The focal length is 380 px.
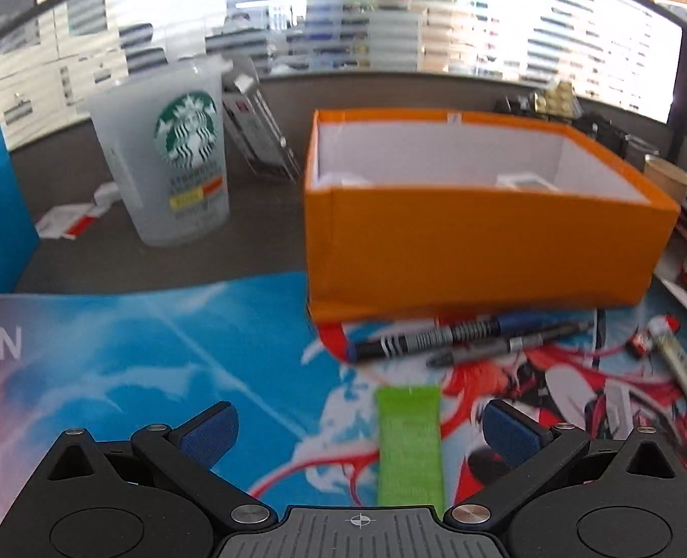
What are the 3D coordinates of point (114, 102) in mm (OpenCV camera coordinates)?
(-196, -156, 254)

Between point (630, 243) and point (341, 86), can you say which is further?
point (341, 86)

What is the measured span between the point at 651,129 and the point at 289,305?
682 mm

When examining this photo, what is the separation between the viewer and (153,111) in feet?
0.90

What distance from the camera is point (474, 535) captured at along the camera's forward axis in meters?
0.05

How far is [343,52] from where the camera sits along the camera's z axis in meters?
0.43

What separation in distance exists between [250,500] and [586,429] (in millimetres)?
215

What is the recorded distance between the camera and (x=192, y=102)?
0.29 meters

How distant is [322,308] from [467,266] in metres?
0.10

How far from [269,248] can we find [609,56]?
1.917 feet

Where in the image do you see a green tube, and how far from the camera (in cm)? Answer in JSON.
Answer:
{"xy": [409, 450], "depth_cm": 17.6}

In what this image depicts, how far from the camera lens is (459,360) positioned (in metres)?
0.23

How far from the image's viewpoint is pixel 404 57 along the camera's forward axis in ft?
1.42

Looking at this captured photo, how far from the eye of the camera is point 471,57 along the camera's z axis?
16.99 inches

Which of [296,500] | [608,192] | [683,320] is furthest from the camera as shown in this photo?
[608,192]

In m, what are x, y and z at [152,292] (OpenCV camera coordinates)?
(-0.171, 0.009, 0.307)

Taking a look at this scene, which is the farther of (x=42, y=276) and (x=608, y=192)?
(x=42, y=276)

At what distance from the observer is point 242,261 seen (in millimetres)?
335
